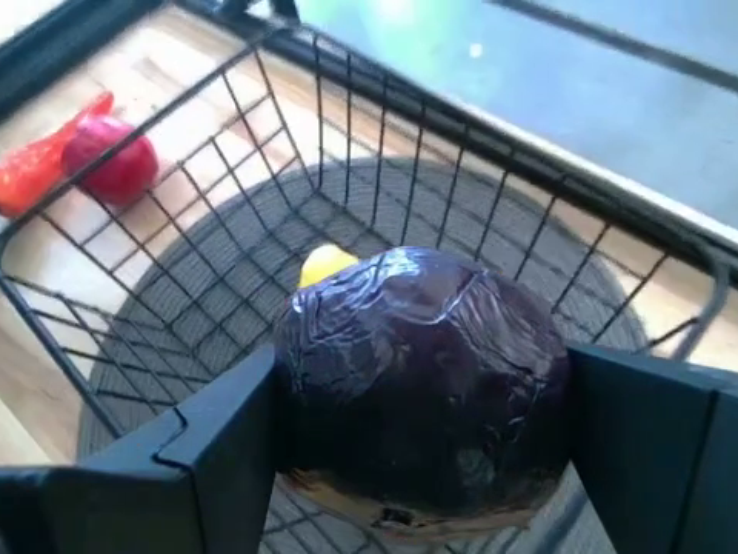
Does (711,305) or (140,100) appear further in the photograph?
(140,100)

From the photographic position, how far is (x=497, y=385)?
8.2 centimetres

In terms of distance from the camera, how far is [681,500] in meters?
0.065

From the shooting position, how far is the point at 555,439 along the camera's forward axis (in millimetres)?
88

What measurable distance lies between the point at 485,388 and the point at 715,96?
179.3 centimetres

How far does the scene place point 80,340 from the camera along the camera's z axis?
14.14 inches

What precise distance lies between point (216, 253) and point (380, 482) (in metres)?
0.322

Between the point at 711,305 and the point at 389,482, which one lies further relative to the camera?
the point at 711,305

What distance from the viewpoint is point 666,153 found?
1324 millimetres

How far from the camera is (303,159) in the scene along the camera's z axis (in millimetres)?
413

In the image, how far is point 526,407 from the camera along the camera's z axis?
8.4cm

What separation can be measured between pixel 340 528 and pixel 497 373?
242mm

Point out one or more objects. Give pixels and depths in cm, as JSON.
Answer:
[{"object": "basket", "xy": [319, 194], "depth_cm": 39.6}, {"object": "purple eggplant", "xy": [422, 377], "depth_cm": 8.1}]

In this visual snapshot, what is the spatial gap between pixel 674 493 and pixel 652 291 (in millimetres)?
314

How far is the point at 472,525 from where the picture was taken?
0.086m

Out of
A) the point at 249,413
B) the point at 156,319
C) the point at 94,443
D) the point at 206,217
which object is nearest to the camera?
the point at 249,413

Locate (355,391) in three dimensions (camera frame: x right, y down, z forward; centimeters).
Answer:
(-0.2, 1.9, 8.2)

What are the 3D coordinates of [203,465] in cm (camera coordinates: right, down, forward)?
(-2.0, 2.3, 6.1)
